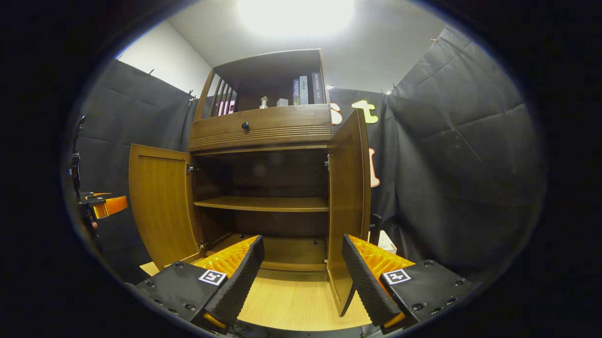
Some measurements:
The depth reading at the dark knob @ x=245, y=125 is 16.6 cm.
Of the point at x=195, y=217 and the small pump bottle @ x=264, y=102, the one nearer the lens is the point at x=195, y=217.
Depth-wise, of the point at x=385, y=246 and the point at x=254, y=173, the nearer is the point at x=385, y=246.
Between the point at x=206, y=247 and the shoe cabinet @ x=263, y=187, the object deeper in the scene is the shoe cabinet @ x=263, y=187.
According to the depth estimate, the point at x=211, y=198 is 22.6 cm from the camera.
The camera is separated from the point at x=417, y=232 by 24.3 cm.
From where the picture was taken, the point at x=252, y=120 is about 17.1 cm away.
